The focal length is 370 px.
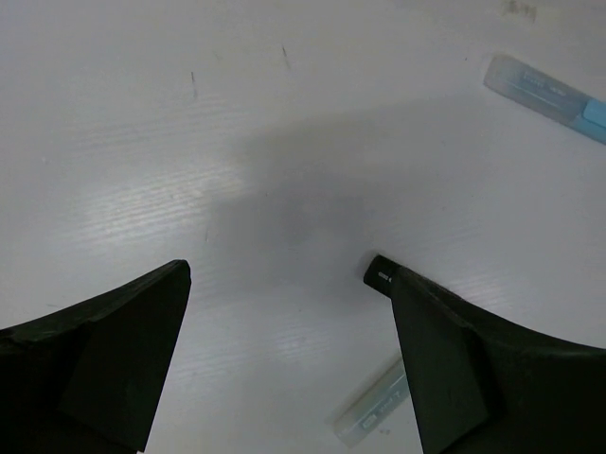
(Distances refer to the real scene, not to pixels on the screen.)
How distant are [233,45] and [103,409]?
228 mm

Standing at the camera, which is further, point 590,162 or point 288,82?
point 590,162

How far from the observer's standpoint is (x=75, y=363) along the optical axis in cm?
7.8

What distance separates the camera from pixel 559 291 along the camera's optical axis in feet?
0.98

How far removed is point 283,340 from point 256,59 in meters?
0.20

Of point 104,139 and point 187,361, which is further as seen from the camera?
point 187,361

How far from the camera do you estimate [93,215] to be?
0.25m

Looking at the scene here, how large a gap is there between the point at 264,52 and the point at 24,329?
0.730 feet

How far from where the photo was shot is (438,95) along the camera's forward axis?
266 mm

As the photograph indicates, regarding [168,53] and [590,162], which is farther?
[590,162]

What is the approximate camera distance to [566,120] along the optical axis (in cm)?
27.3

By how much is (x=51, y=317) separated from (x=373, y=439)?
0.28 m

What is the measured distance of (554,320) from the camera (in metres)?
0.30

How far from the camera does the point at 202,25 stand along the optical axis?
0.24 metres

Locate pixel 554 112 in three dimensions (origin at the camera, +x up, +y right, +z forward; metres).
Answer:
(0.087, 0.185, 0.271)

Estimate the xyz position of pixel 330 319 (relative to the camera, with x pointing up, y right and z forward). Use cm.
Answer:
(-6.7, 2.1, 28.0)

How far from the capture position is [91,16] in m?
0.23

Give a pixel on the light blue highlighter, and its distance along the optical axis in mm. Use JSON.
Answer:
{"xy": [544, 95], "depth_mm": 264}
